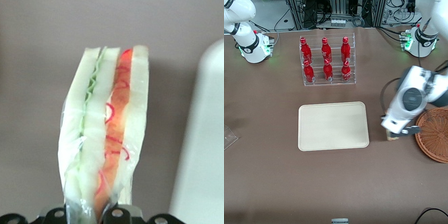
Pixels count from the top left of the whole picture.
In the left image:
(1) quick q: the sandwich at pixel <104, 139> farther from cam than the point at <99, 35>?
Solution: No.
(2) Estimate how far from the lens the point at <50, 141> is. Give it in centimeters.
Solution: 33.1 cm.
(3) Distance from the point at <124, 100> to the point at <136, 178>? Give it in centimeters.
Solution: 20.8 cm.
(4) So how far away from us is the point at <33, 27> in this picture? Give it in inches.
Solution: 11.3 in.
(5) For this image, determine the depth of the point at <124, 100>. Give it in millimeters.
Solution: 148 mm.
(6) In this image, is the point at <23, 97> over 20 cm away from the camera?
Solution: Yes.
